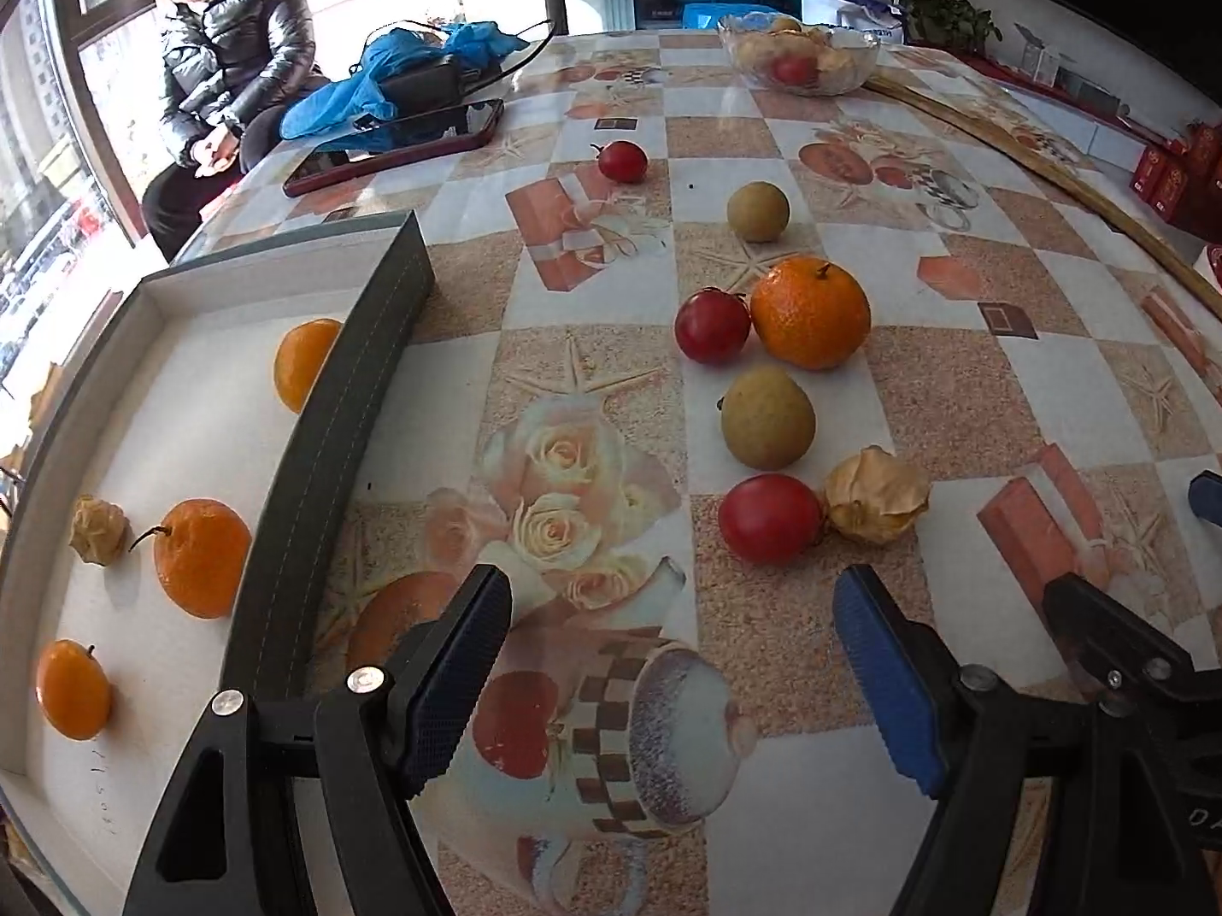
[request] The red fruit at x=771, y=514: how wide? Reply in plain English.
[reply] To fit around the red fruit at x=771, y=514, the fingers should spread 0.9 inches.
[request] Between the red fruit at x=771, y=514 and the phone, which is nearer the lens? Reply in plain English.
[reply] Out of the phone and the red fruit at x=771, y=514, closest to the camera is the red fruit.
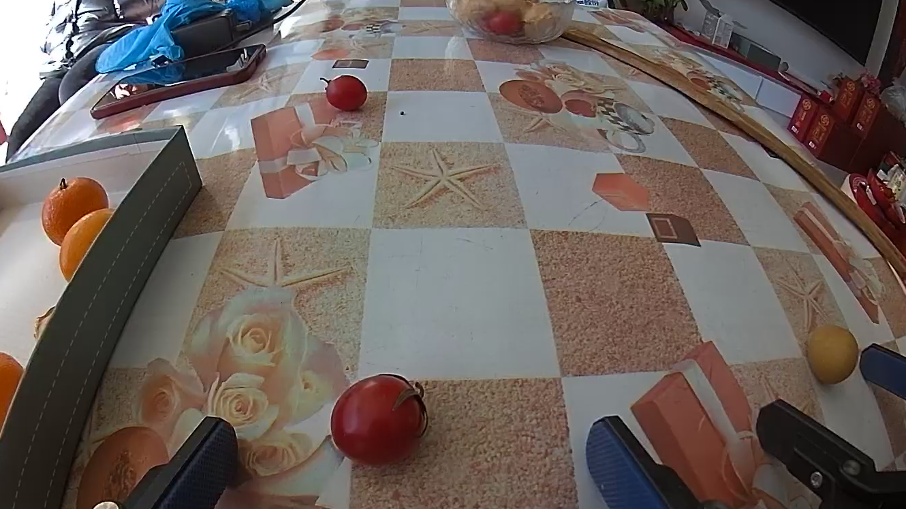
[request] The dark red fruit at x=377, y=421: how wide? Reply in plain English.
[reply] To fit around the dark red fruit at x=377, y=421, the fingers should spread 1.0 inches.
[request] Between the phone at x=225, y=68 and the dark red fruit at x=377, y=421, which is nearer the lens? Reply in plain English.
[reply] Out of the dark red fruit at x=377, y=421 and the phone at x=225, y=68, closest to the camera is the dark red fruit.
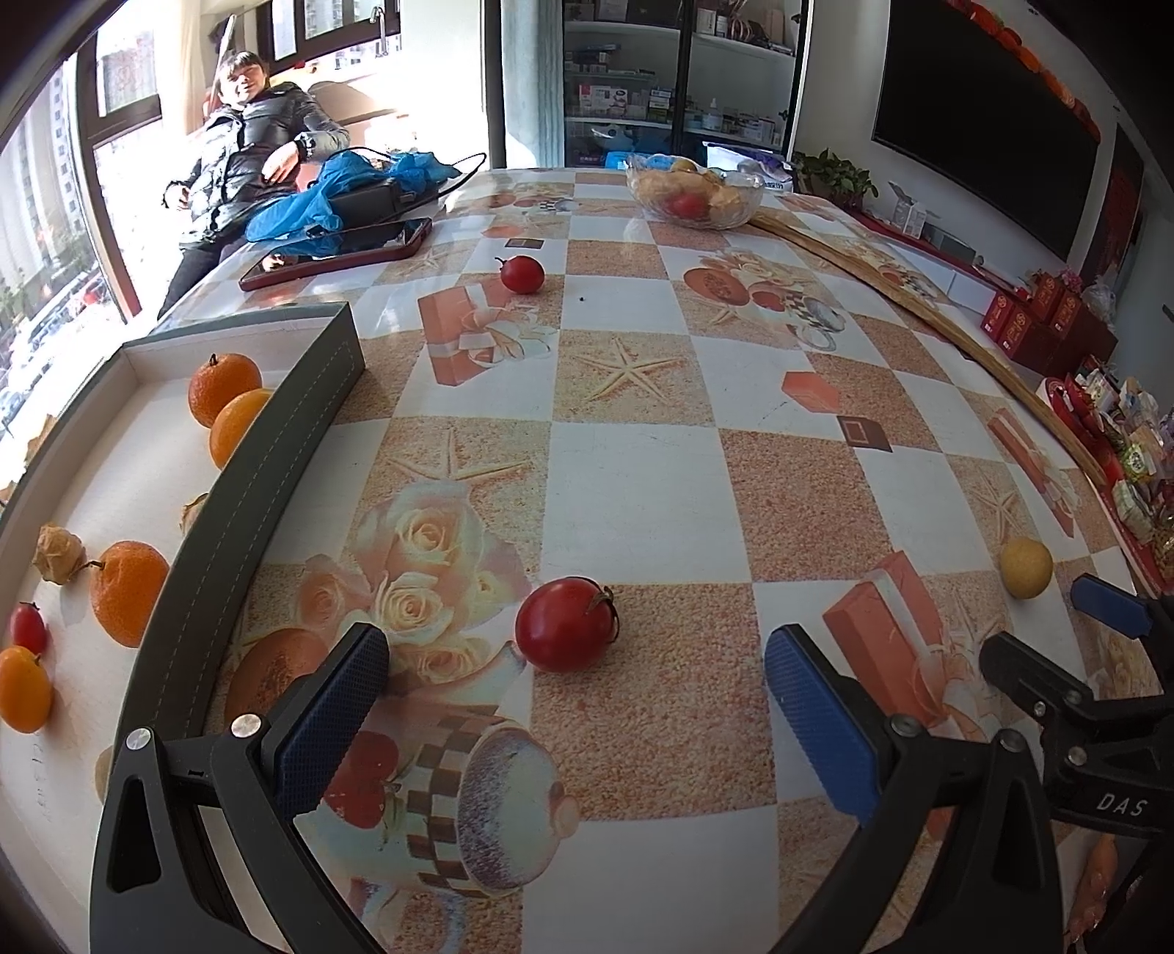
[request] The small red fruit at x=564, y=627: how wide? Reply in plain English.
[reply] To fit around the small red fruit at x=564, y=627, the fingers should spread 1.0 inches.
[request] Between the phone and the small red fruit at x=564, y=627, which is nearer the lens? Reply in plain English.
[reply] Out of the small red fruit at x=564, y=627 and the phone, closest to the camera is the small red fruit.
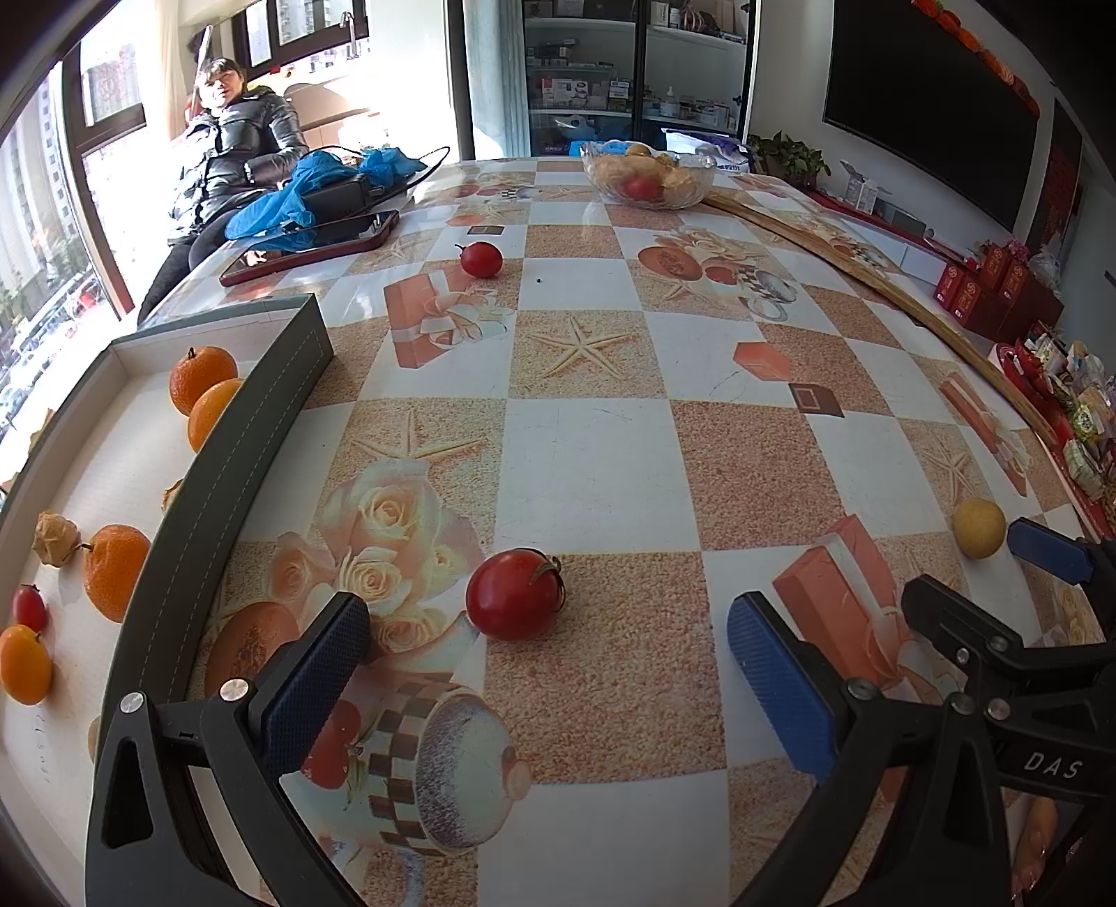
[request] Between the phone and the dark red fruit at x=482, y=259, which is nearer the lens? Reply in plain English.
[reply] Out of the dark red fruit at x=482, y=259 and the phone, closest to the camera is the dark red fruit.
